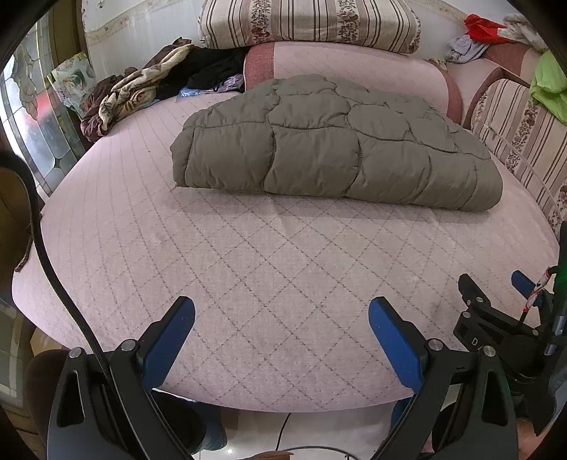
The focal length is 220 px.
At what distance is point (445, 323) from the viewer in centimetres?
16.9

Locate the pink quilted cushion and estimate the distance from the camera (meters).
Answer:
(247, 265), 0.220 meters

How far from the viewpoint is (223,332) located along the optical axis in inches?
7.04

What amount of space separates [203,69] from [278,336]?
875 mm

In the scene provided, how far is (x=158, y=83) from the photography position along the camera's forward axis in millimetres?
589

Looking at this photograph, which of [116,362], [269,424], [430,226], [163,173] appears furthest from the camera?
[163,173]

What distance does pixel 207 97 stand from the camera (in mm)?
576

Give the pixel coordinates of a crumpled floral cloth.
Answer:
(124, 95)

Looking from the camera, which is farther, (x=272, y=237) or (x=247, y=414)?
(x=272, y=237)

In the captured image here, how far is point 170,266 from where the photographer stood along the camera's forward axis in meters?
0.22

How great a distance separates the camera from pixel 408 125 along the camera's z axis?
0.25 meters

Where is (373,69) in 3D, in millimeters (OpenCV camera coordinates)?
(293, -541, 503)

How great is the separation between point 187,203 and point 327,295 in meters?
0.22

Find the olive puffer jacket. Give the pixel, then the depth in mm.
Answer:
[337, 149], 221 mm

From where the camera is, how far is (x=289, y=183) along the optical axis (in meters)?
0.24

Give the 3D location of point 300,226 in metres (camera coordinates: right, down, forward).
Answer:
(0.021, -0.012, 0.253)

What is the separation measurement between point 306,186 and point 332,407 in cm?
23.1

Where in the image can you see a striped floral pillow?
(308, 25)

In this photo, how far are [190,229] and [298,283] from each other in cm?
14.6

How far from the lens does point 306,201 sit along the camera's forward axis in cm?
28.4

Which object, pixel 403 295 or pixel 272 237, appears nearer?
pixel 403 295
